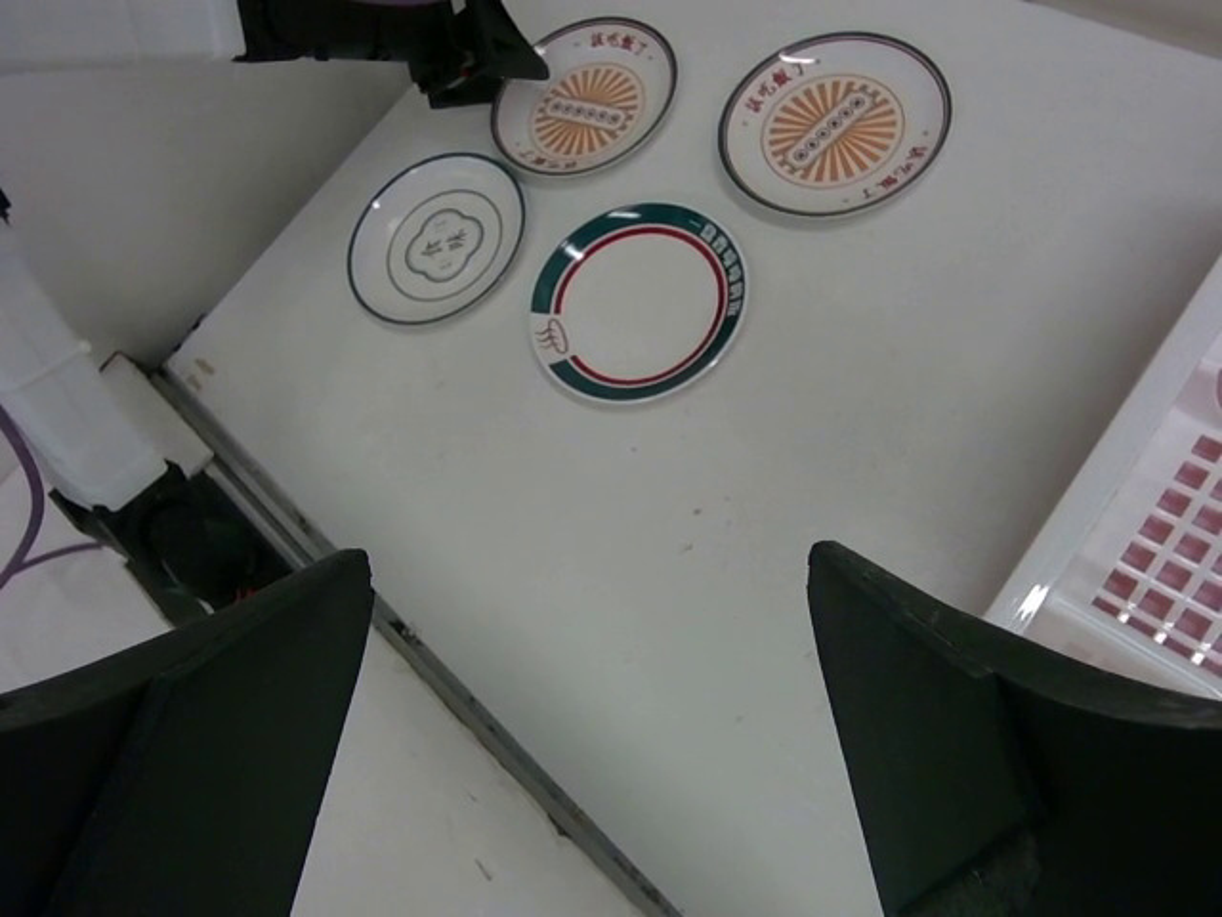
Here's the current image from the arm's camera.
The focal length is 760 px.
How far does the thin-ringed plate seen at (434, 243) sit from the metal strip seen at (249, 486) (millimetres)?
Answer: 276 mm
